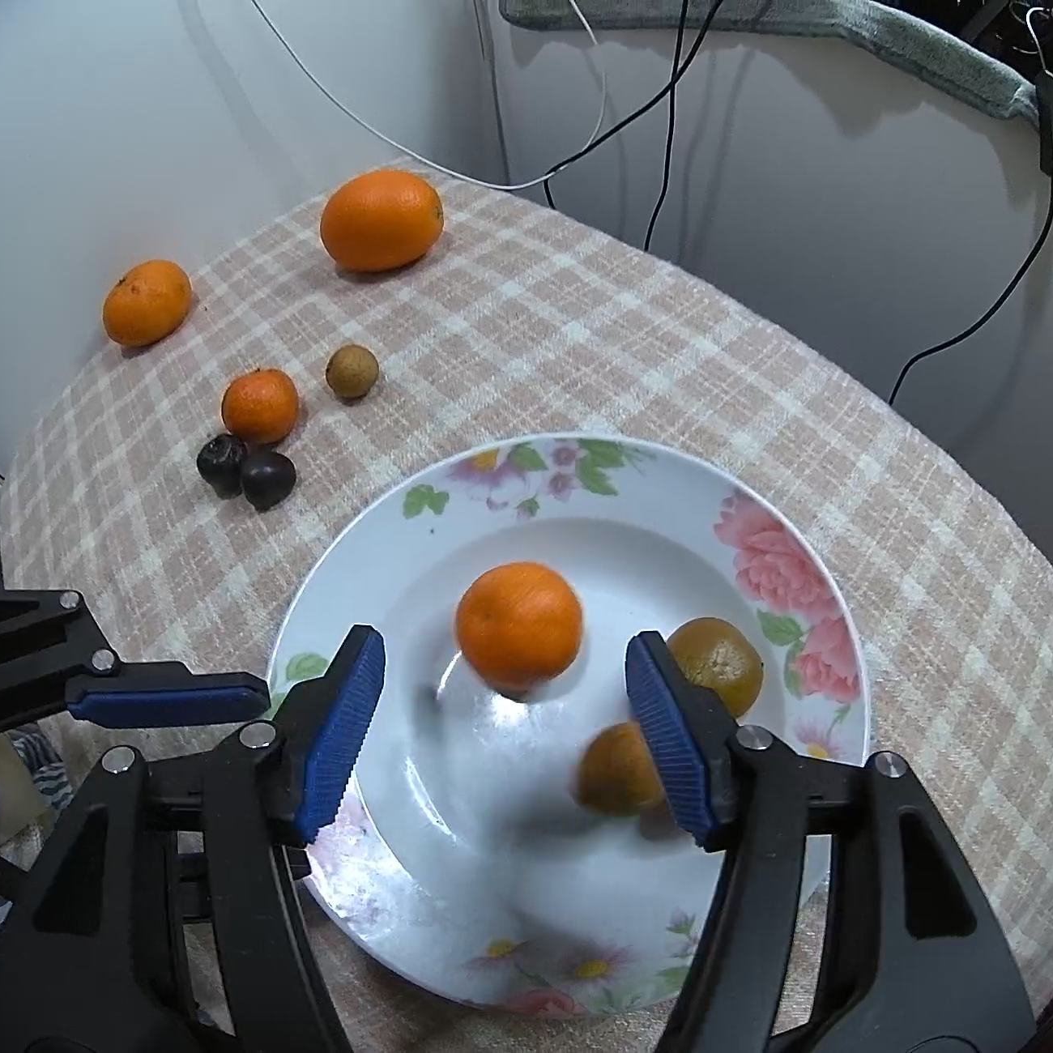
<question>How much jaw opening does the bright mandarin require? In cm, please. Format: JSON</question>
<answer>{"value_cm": 3.7}</answer>
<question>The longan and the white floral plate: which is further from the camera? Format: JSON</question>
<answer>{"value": "longan"}</answer>
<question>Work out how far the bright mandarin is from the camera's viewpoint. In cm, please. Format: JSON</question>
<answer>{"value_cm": 13.1}</answer>
